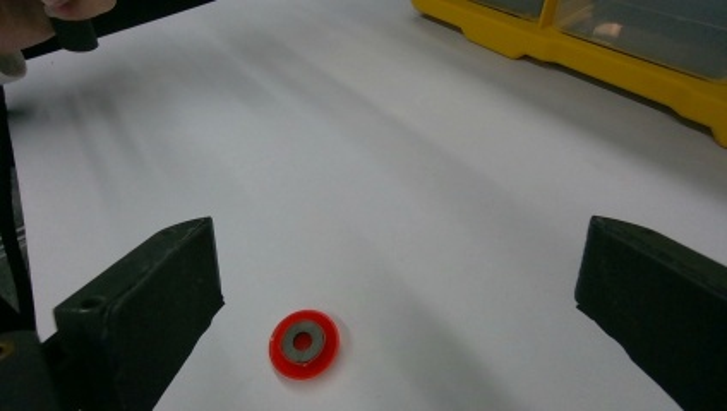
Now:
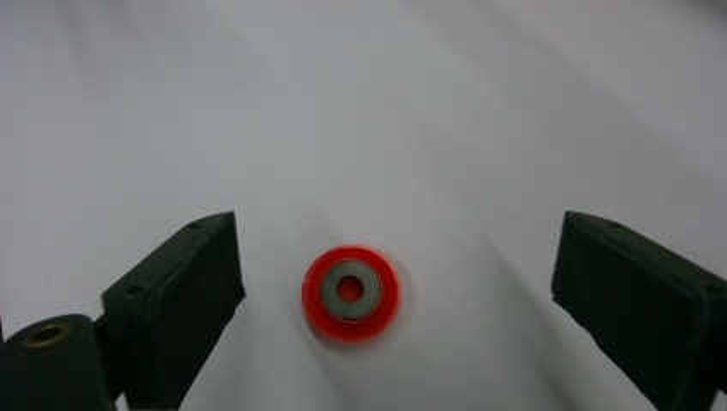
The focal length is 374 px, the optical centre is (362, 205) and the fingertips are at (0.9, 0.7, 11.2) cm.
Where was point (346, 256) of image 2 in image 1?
[301, 318]
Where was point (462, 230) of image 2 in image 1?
[387, 292]
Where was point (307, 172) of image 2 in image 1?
[273, 260]
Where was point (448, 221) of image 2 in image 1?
[377, 287]
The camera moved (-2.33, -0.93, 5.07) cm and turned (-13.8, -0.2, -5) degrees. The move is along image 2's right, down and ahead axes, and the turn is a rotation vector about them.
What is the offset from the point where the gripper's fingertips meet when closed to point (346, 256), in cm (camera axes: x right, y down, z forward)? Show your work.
Same point in image 1: (301, 318)
Lens distortion: small
Corrected for the turn = (301, 318) rotated by (13.8, 0.2, 5) degrees = (299, 219)
Shift in x = 299 − 346 = -47 px
Pixels from centre = 299 − 362 = -63 px
Depth = (focal length × move right − pixels from centre × move ahead) ÷ shift = (374 × (-2.33) − (-63) × 5.07) ÷ (-47) = (-871.42 − (-319.41)) ÷ (-47) = -552.01 ÷ (-47) = 11.7 cm
Right of the camera = (x − centre x) × depth ÷ focal length = (346 − 362) × 11.7 ÷ 374 = -0.5 cm
Down from the camera = (y − centre y) × depth ÷ focal length = (256 − 205) × 11.7 ÷ 374 = 1.6 cm
From the fingertips = (right, down, depth) − fingertips = (-0.5, 1.6, 11.7) − (0.9, 0.7, 11.2) = (-1.4, 0.9, 0.5) cm
Between the fingers? maybe
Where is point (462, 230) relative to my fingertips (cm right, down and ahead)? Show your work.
Same point in image 1: (387, 292)
Lens distortion: small
Corrected for the turn = (387, 292) rotated by (13.8, 0.2, 5) degrees = (384, 202)
Shift in x = 384 − 462 = -78 px
Pixels from centre = 384 − 362 = 22 px
Depth = (focal length × move right − pixels from centre × move ahead) ÷ shift = (374 × (-2.33) − 22 × 5.07) ÷ (-78) = (-871.42 − 111.54) ÷ (-78) = -982.96 ÷ (-78) = 12.6 cm
Right of the camera = (x − centre x) × depth ÷ focal length = (462 − 362) × 12.6 ÷ 374 = 3.4 cm
Down from the camera = (y − centre y) × depth ÷ focal length = (230 − 205) × 12.6 ÷ 374 = 0.8 cm
From the fingertips = (right, down, depth) − fingertips = (3.4, 0.8, 12.6) − (0.9, 0.7, 11.2) = (2.5, 0.1, 1.4) cm
Between the fingers? maybe
